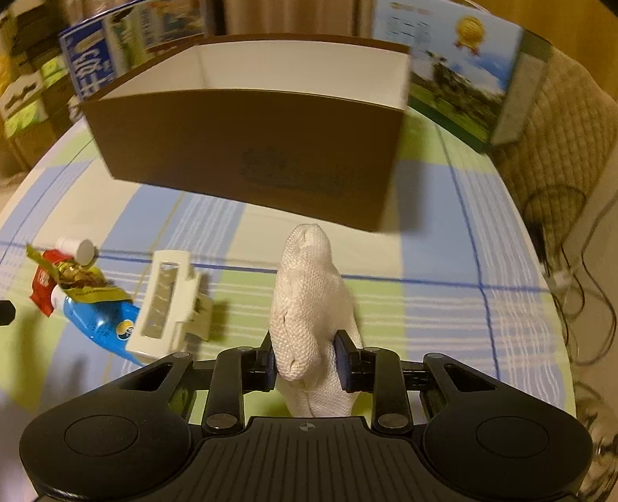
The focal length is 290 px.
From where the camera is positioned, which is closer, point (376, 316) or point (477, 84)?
point (376, 316)

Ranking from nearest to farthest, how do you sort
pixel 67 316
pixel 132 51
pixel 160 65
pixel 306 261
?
1. pixel 306 261
2. pixel 67 316
3. pixel 160 65
4. pixel 132 51

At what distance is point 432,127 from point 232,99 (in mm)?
326

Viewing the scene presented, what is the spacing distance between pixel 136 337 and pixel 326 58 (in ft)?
1.33

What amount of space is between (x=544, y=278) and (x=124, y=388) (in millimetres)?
336

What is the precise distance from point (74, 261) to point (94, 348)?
99 mm

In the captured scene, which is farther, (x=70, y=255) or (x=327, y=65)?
(x=327, y=65)

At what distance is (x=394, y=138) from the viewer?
18.1 cm

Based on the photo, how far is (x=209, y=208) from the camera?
10.96 inches

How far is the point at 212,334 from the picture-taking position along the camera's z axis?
0.20 m

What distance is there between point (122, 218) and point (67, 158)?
28.0 centimetres

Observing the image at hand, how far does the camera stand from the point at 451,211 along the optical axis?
0.28 metres

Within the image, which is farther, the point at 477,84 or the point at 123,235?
the point at 477,84

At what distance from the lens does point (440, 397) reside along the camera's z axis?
6.5 cm

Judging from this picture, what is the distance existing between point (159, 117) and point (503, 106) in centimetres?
39.8

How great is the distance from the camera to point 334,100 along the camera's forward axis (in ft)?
0.56

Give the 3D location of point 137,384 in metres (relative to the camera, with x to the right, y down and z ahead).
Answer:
(-0.049, 0.037, 0.067)

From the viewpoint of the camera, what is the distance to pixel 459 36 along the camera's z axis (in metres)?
0.28

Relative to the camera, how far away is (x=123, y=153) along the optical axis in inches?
10.70

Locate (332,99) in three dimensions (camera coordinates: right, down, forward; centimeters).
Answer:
(1.5, -9.8, 17.1)

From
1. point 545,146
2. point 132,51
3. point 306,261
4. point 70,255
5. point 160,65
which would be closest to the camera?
point 306,261

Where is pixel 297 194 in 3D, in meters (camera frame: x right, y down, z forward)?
(-0.010, -0.049, 0.251)

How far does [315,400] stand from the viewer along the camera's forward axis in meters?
0.11
